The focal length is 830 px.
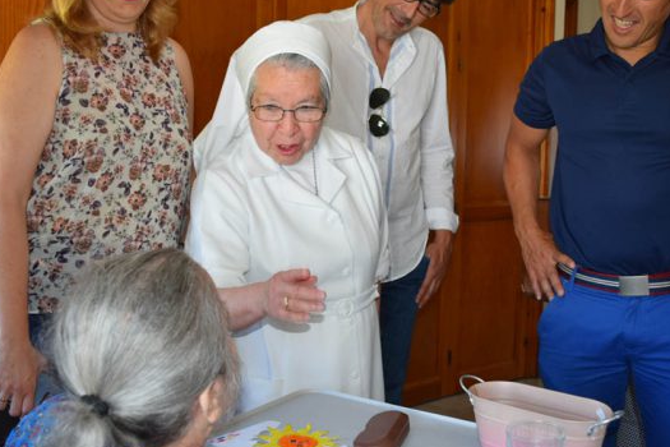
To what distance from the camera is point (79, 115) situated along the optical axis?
1.69m

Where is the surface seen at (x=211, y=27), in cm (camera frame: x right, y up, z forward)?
(-49, 78, 330)

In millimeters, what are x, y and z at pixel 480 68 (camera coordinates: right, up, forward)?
(780, 832, 4471)

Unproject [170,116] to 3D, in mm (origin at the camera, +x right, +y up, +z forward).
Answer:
(-368, 238, 1851)

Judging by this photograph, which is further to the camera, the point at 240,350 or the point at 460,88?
the point at 460,88

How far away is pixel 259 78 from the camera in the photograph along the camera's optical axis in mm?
1777

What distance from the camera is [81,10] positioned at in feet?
5.72

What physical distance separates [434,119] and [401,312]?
2.06 ft

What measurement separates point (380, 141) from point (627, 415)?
1.02 meters

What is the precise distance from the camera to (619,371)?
199 cm

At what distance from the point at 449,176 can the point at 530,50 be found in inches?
89.9

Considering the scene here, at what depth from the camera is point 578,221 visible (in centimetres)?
202

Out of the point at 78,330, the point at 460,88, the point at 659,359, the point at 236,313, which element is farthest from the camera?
the point at 460,88

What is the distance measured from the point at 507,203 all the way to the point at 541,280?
2613mm

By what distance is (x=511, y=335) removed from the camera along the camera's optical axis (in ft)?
15.9

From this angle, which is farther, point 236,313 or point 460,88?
point 460,88

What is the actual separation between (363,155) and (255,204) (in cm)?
33

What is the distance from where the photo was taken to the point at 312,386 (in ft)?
5.95

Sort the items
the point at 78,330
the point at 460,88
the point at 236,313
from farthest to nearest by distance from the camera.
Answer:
the point at 460,88, the point at 236,313, the point at 78,330

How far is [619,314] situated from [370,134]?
3.02 feet

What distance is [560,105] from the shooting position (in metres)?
2.05

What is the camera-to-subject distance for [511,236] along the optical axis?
471 cm

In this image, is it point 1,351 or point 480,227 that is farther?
point 480,227
